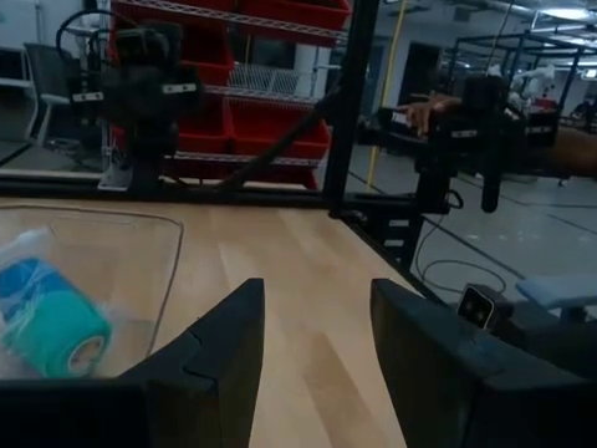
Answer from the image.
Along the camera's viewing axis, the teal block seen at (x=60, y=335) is 0.286 m out.
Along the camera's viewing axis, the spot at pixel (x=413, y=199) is 0.903 m out.
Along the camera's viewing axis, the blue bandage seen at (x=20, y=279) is 0.311 m out.
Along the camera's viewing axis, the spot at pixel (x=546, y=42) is 5.003 m out.
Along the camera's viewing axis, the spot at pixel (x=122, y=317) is 0.390 m out.
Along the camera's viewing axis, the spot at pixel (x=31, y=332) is 0.285 m out.
